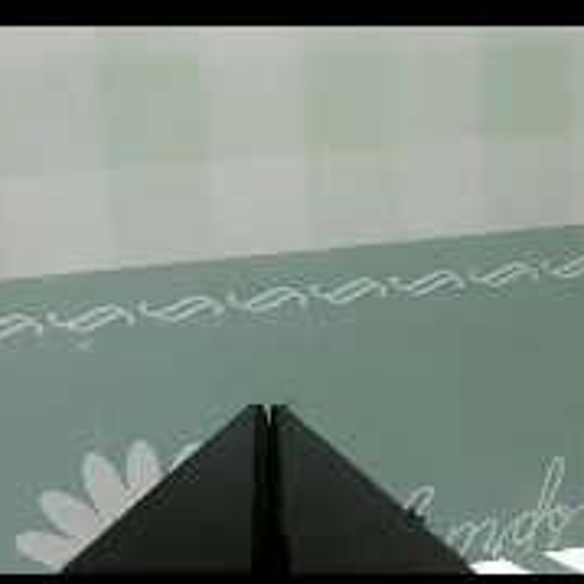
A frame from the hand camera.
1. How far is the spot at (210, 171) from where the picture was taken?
305 mm
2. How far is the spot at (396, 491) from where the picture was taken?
339 mm
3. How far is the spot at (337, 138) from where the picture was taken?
316 mm
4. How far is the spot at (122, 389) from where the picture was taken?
308 mm
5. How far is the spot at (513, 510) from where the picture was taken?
354 mm
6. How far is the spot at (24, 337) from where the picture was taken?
297 mm
